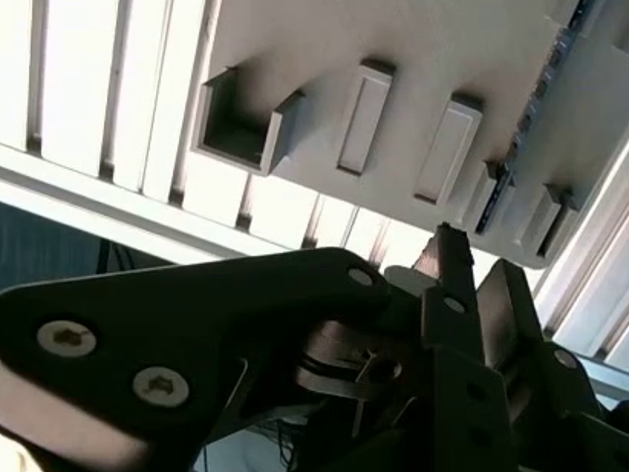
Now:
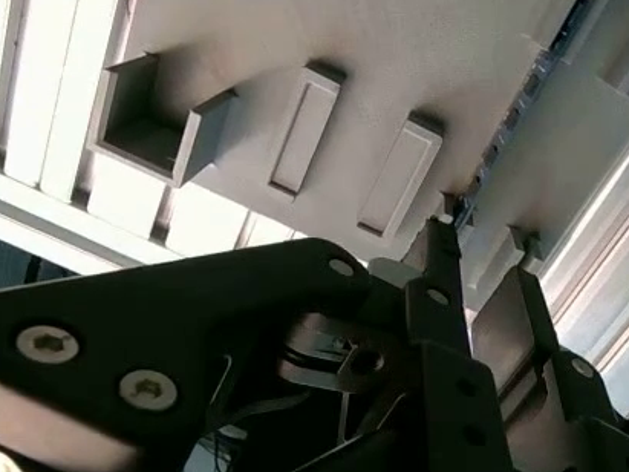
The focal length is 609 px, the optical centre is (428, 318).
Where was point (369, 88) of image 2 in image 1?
[415, 76]
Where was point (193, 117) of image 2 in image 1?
[275, 116]
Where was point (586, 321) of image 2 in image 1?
[620, 266]
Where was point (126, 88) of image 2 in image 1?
[216, 98]
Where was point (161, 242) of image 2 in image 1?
[245, 230]
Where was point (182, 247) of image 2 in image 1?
[264, 233]
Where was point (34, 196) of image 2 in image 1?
[137, 200]
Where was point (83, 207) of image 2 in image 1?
[178, 205]
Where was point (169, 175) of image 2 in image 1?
[258, 168]
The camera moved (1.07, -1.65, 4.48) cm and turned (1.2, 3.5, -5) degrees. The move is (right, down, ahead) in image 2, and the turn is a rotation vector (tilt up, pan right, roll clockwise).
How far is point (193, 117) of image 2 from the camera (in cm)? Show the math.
Same point in image 1: (275, 116)
Lens distortion: small
Corrected for the turn = (275, 116) rotated by (-1.2, -3.5, 5) degrees = (254, 113)
Disparity in x = 254 - 193 = 61 px
Pixels from centre = 254 - 428 = -174 px
Depth = (focal length · move right - pixels from centre · move ahead) / disparity = (609 · 1.07 - (-174) · 4.48) / 61 = (651.63 - (-779.52)) / 61 = 1431.15 / 61 = 23.5 cm
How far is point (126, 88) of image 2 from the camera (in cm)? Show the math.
Same point in image 1: (216, 98)
Lens distortion: small
Corrected for the turn = (216, 98) rotated by (-1.2, -3.5, 5) degrees = (195, 88)
Disparity in x = 195 - 126 = 69 px
Pixels from centre = 195 - 428 = -233 px
Depth = (focal length · move right - pixels from centre · move ahead) / disparity = (609 · 1.07 - (-233) · 4.48) / 69 = (651.63 - (-1043.84)) / 69 = 1695.47 / 69 = 24.6 cm
